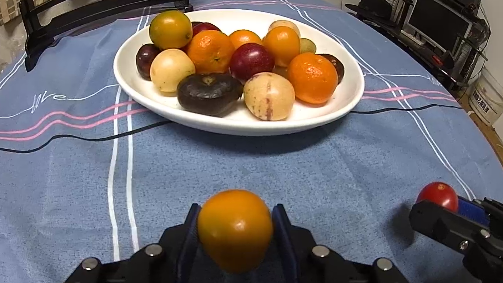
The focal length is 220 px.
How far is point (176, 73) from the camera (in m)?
0.16
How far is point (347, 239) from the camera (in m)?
0.12
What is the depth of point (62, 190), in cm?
12.2
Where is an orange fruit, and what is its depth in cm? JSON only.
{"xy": [235, 230], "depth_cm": 9.1}
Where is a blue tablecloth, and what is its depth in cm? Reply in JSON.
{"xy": [58, 177], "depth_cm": 12.7}
